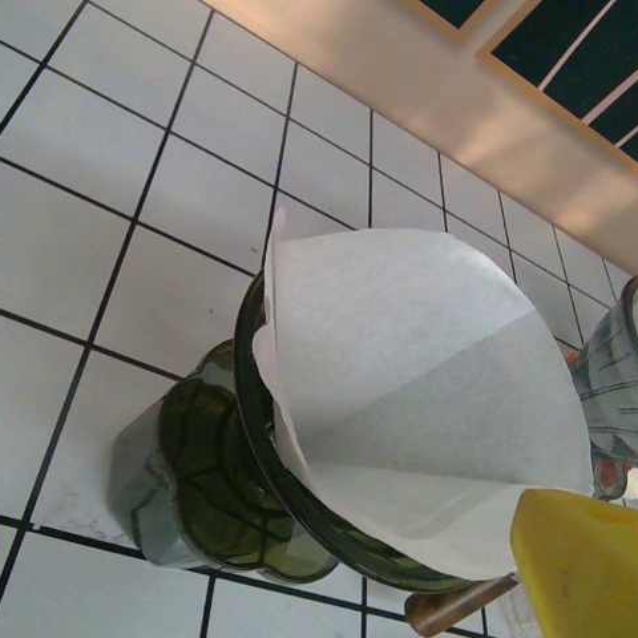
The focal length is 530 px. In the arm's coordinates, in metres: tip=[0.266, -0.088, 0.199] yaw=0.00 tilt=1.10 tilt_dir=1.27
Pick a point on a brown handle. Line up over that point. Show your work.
Brown handle: at (429, 612)
Spot straight below the gripper: (40, 591)
Error right in the image ≈ 0.189 m
Error up in the image ≈ -0.005 m
Image right, in the arm's axes = (cos(yaw), sin(yaw)) = (cos(0.00), sin(0.00)) = (1.000, 0.000)
Image up, in the arm's axes = (-sin(yaw), cos(yaw)) = (0.000, 1.000)
Move = error right × image right + error up × image up = 0.189 × (1.000, 0.000) + (-0.005) × (0.000, 1.000) = (0.189, -0.005) m
Target = tip + move = (0.266, -0.088) + (0.189, -0.005) = (0.455, -0.093) m
Distance to move = √(0.189² + (-0.005)²) = 0.189 m
Lined up to begin with (within 0.02 m)? 0.189 ≥ 0.02, so no
